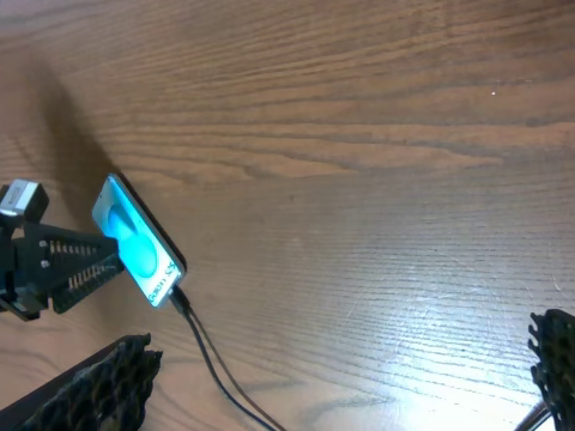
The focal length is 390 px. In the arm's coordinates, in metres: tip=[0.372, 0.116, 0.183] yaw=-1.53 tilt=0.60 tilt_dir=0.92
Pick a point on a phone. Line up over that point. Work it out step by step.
Phone: at (149, 255)
Where the gripper would land: (461, 251)
Error right in the picture ≈ -0.309 m
Error up in the picture ≈ -0.028 m
Picture right, in the arm's axes = (cos(yaw), sin(yaw)) = (cos(-1.53), sin(-1.53)) = (0.041, -0.999)
Picture up, in the arm's axes = (-sin(yaw), cos(yaw)) = (0.999, 0.041)
Move = error right × picture right + error up × picture up = -0.309 × (0.041, -0.999) + (-0.028) × (0.999, 0.041) = (-0.041, 0.308) m
Target = tip + move = (0.372, 0.116) + (-0.041, 0.308) = (0.331, 0.424) m
Distance to move = √((-0.041)² + 0.308²) = 0.311 m
Lined up before the move (within 0.02 m)? 0.311 ≥ 0.02, so no
